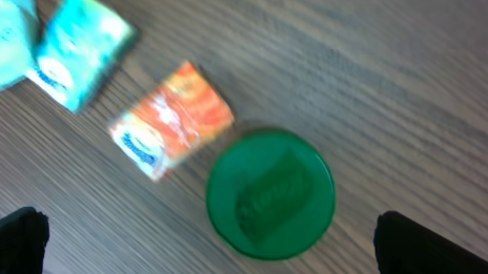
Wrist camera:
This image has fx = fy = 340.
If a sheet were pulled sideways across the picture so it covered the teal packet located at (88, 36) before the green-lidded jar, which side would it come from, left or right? left
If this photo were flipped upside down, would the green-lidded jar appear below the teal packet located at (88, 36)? no
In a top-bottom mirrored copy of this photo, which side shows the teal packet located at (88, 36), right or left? left
